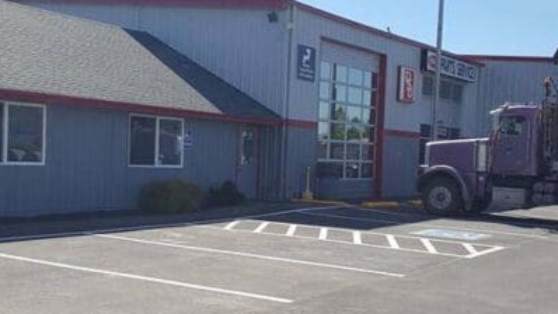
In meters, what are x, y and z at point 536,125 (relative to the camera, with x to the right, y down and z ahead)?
(6.44, -0.80, 21.27)

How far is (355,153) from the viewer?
2881 cm

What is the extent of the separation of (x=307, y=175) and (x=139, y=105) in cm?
746

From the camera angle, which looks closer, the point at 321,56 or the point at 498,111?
the point at 498,111

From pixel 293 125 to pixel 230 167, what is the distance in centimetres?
259

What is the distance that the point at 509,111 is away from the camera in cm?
2175

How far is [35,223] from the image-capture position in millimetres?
16762

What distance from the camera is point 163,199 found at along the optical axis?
785 inches

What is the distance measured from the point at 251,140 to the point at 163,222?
702 centimetres

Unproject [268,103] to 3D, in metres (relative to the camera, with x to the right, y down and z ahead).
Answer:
(-0.29, -1.56, 25.15)

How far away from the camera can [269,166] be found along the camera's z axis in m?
25.1

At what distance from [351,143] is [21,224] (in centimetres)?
1413

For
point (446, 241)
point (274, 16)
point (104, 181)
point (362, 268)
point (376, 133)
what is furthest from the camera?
point (376, 133)

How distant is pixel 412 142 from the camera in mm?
31728

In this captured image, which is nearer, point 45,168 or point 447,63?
point 45,168

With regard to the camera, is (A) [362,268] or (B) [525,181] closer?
(A) [362,268]

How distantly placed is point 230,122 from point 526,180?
7976 mm

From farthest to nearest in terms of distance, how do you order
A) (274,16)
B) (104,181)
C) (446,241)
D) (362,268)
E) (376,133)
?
(376,133) → (274,16) → (104,181) → (446,241) → (362,268)

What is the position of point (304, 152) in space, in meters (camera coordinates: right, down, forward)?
(0.79, -0.15, 25.92)

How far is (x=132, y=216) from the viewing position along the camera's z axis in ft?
63.0

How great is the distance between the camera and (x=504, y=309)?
939 cm

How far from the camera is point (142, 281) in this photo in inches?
418

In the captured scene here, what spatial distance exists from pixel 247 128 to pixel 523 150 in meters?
7.81
